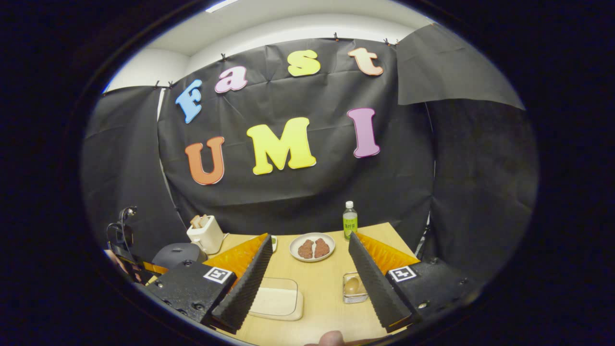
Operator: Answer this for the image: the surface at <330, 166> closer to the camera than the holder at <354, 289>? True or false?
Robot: False
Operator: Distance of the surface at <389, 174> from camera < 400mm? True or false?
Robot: False
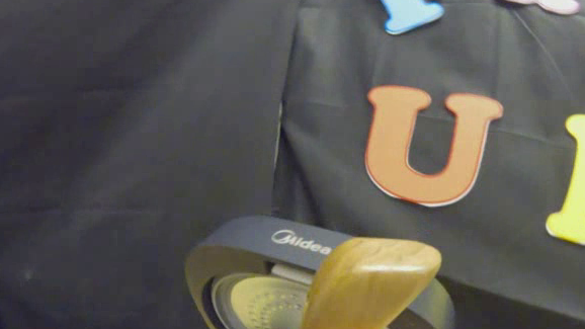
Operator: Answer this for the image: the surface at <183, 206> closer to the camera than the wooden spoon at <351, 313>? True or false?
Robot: False
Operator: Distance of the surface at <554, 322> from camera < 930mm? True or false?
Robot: True
